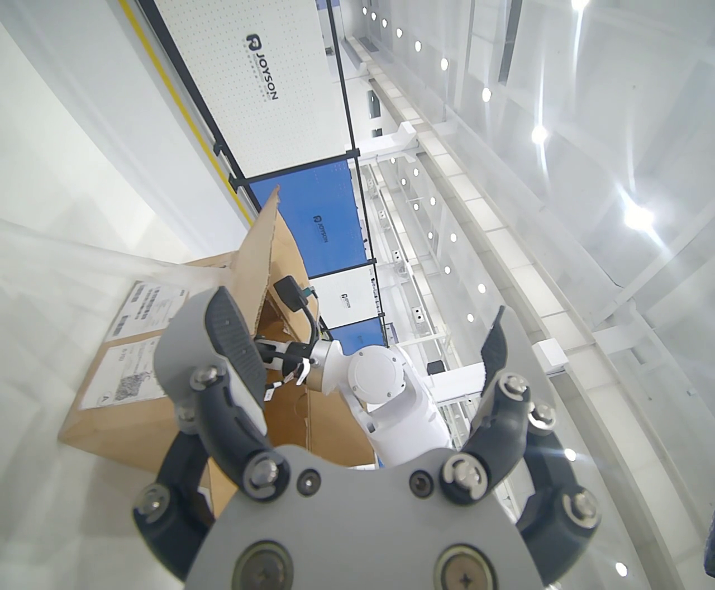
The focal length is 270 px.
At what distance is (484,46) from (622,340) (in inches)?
215.67

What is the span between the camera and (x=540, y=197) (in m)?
4.605

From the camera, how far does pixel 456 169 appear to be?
6.110m

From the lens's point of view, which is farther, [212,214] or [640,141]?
[640,141]

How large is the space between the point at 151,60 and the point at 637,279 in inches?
215.93

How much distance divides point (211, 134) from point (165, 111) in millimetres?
494

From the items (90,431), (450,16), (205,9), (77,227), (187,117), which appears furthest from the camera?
(450,16)

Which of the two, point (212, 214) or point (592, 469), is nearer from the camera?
point (212, 214)

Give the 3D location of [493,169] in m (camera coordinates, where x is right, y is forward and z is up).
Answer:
(2.589, 5.313, 2.548)

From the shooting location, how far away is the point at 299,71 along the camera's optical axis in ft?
5.938

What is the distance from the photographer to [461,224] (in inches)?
242.14

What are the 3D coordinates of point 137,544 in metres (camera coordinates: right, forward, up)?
(-0.256, 0.268, -0.280)

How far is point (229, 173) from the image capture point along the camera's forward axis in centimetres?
230.5

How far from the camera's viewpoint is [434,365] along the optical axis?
19.854 ft

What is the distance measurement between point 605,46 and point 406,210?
5160mm

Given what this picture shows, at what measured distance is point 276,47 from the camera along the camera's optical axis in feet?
5.516

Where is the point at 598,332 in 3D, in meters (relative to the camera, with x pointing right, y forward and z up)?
(3.870, 4.260, -0.633)

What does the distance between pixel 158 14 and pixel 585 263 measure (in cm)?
560.9

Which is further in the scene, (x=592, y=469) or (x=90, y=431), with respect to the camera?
(x=592, y=469)

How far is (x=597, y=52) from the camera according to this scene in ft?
9.381

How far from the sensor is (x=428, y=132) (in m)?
6.579

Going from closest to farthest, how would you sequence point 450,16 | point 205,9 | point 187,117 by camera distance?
1. point 205,9
2. point 187,117
3. point 450,16

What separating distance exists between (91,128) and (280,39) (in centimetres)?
130.1
